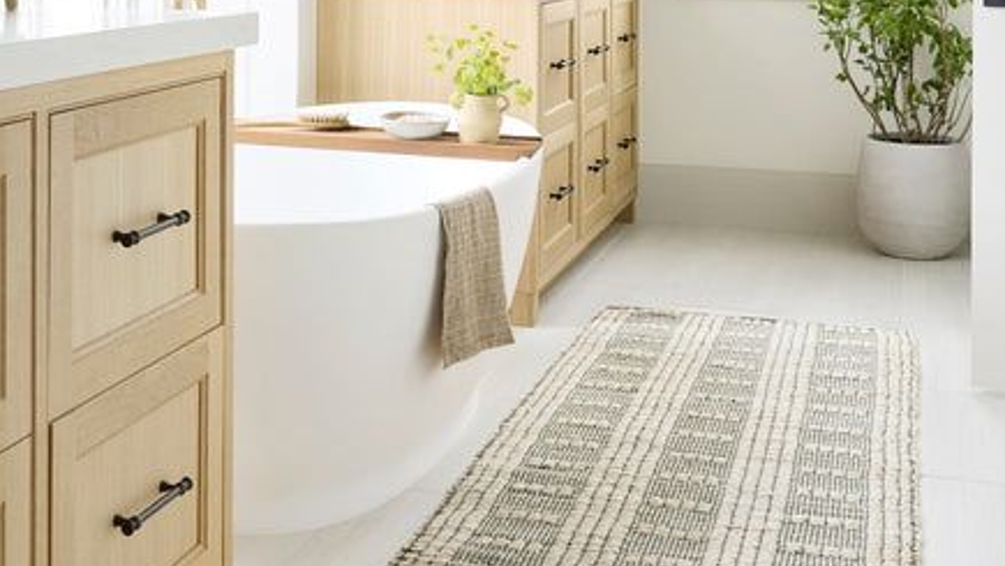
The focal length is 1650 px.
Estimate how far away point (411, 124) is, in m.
3.906
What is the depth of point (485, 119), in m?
3.836
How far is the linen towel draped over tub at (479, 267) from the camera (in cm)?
303.7
